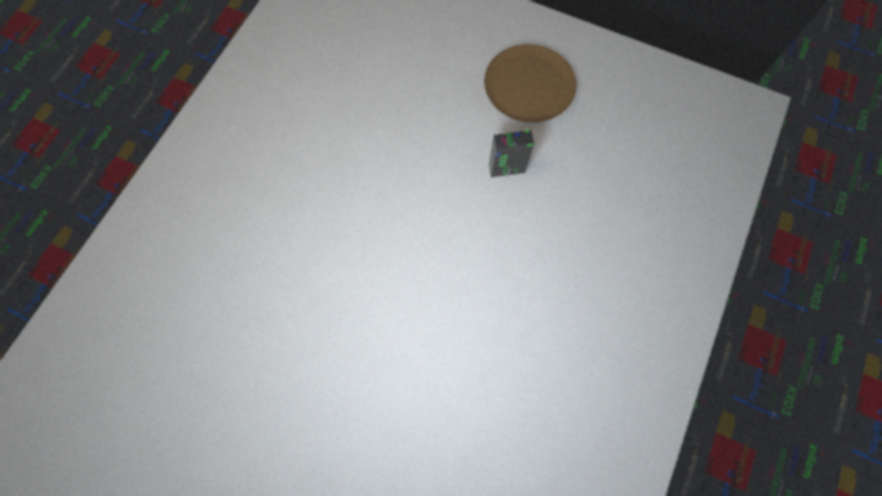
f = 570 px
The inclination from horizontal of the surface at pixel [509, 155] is 90 degrees.
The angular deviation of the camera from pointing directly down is 19 degrees.
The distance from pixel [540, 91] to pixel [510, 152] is 243 mm.
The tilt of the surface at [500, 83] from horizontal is 0 degrees.
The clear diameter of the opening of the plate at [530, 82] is 200 mm.
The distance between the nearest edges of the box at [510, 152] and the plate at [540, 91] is 83 mm.
